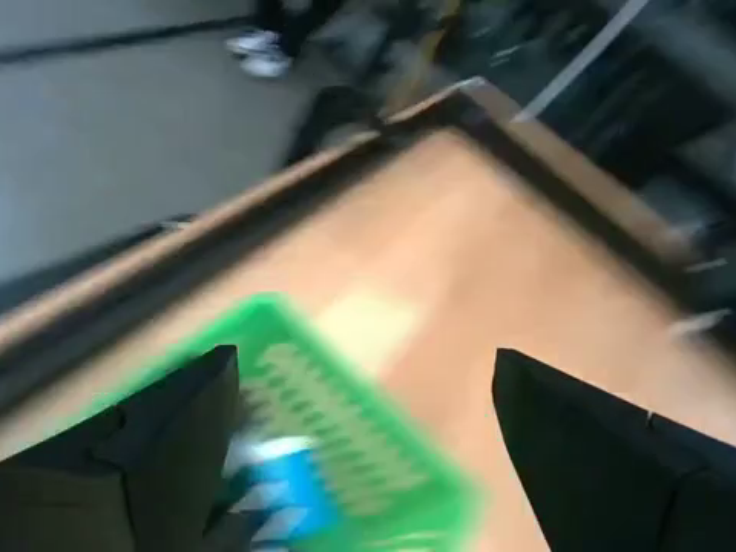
Operator: which direction should the robot hand go, and how much, to face the green tray at <407, 497> straight on
I need it in centimeters. Leave out the unit. Count right and down as positive.
Robot: [+2.4, +8.8]
Operator: If the hand keeps moving straight where it points, how far until the fingertips are level with the green tray at <407, 497> in centimeters? Leave out the unit.
Robot: 5.4
